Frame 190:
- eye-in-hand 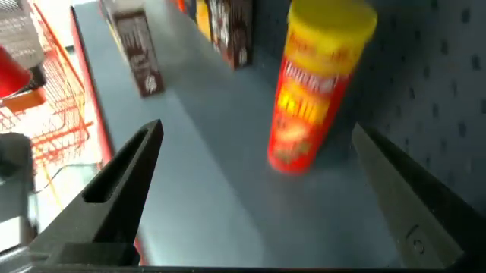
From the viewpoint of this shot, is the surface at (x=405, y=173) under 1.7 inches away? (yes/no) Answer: No.
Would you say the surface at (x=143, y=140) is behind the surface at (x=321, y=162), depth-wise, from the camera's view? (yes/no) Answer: No.
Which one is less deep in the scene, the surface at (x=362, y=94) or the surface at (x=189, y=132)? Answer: The surface at (x=362, y=94).
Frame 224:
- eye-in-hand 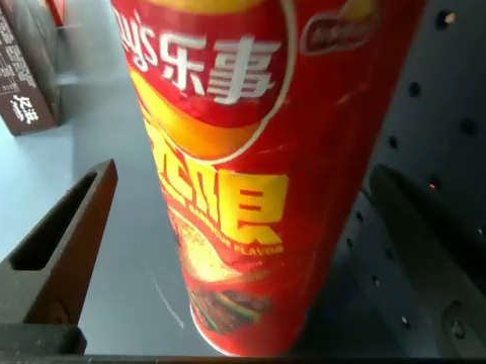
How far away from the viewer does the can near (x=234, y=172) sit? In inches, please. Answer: 3.0 inches.
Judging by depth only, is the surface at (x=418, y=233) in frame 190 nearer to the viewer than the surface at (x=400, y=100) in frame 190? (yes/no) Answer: Yes.
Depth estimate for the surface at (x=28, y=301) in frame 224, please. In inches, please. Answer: 2.6 inches.
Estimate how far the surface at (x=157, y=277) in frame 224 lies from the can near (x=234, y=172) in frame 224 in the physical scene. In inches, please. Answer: 6.5 inches.
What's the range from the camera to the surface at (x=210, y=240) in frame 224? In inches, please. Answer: 3.9 inches.
